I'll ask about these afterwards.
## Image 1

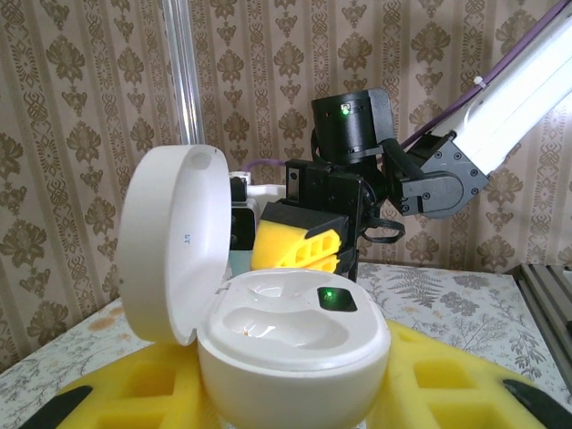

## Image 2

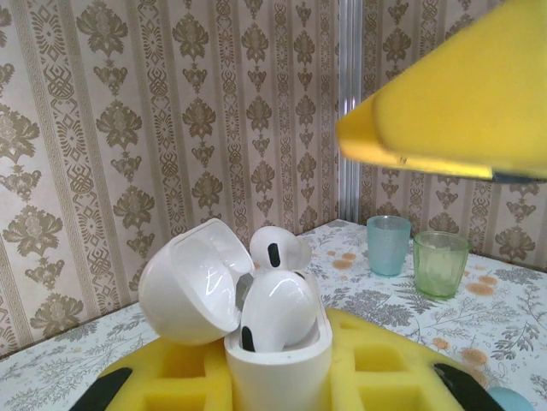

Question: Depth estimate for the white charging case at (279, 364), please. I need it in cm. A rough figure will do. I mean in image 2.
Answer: 6 cm.

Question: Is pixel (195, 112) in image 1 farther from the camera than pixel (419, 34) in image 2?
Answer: Yes.

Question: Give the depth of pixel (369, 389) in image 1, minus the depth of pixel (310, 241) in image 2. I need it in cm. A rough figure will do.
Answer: -72 cm.

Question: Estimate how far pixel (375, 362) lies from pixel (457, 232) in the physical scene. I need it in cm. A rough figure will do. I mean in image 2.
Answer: 78 cm.

